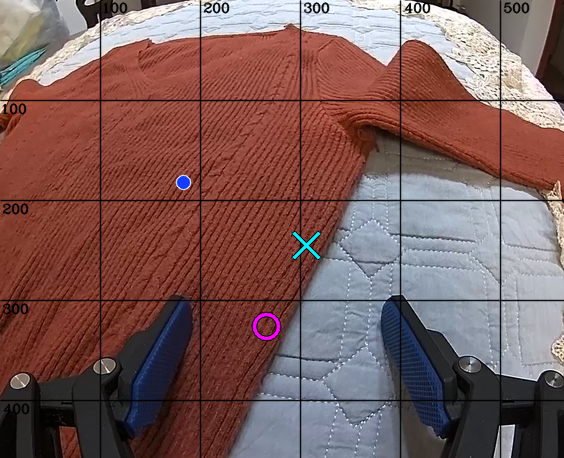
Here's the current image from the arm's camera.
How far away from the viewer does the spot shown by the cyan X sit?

135 millimeters

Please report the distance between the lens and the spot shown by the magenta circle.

115 millimeters

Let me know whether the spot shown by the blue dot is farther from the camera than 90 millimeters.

yep

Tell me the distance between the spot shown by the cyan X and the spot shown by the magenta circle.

39 millimeters

